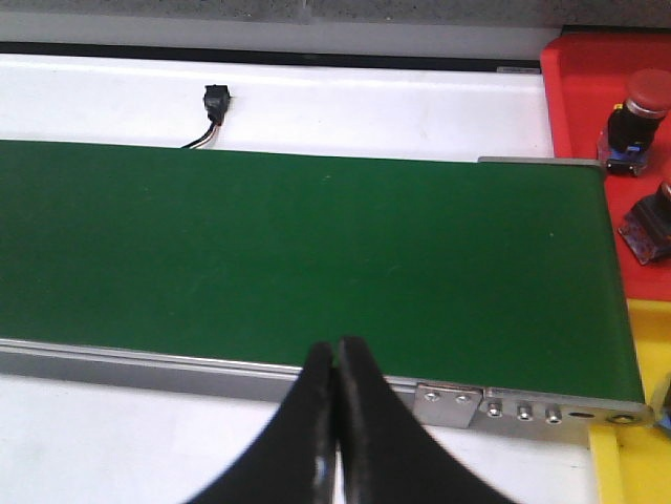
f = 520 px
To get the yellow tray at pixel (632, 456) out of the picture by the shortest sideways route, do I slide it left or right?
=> right
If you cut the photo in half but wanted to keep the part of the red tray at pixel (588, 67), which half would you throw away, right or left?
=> left
